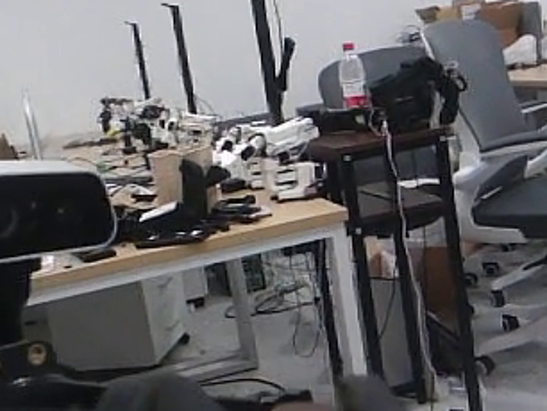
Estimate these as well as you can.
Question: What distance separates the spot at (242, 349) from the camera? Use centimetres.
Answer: 306 centimetres

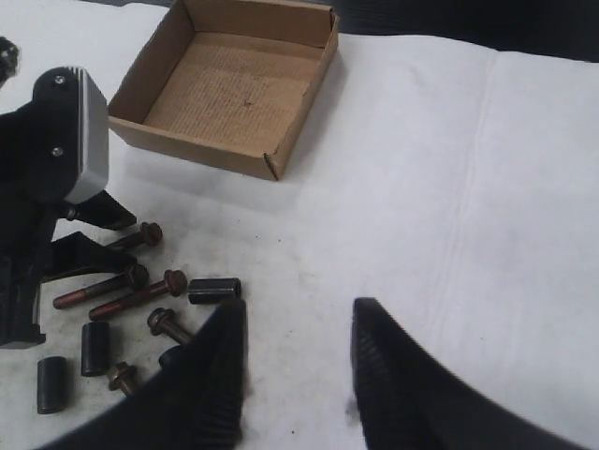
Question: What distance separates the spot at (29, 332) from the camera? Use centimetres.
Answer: 22 centimetres

